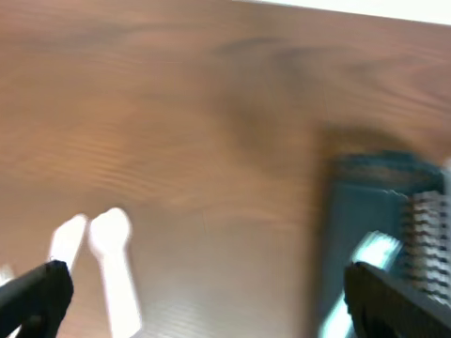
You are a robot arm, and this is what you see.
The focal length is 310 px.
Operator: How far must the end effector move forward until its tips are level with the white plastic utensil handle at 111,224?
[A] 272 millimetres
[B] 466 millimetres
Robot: A
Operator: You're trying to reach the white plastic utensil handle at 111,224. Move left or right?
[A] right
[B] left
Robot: B
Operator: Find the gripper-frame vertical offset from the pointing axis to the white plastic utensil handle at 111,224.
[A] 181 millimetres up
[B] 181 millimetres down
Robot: B
